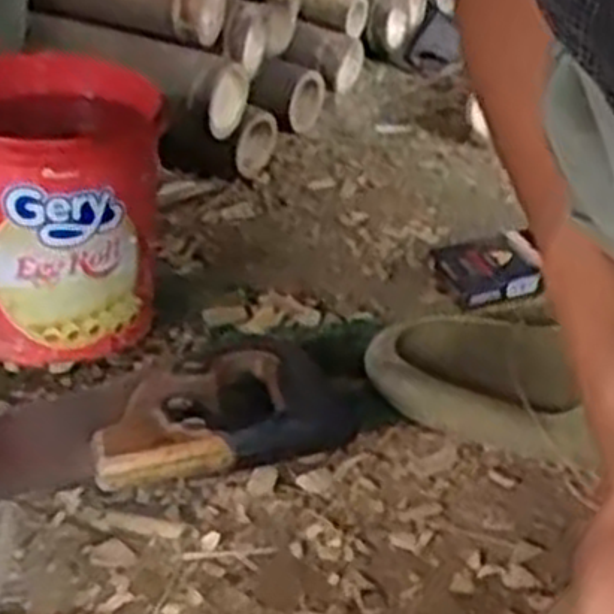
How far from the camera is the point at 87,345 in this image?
74.4 cm

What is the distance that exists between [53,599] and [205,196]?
0.475 meters

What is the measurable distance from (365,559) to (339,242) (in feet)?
1.215

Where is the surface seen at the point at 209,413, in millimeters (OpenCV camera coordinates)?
(-51, 57, 615)

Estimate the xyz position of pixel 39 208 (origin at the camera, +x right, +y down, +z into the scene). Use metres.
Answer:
(-0.157, -0.057, 0.693)

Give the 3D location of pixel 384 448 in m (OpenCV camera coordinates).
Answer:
(0.046, 0.084, 0.680)

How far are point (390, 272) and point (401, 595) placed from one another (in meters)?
0.356

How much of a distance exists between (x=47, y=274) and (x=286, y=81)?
0.497m

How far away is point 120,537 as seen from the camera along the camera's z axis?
0.610m

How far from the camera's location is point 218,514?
0.632 m

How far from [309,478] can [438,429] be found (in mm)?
88

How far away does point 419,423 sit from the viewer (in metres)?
0.700

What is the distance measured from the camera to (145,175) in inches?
29.01

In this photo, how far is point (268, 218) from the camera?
37.99 inches

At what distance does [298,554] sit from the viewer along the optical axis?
612 millimetres

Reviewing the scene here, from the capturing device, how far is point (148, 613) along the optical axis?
0.566 metres

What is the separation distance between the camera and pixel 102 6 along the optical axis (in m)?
0.966
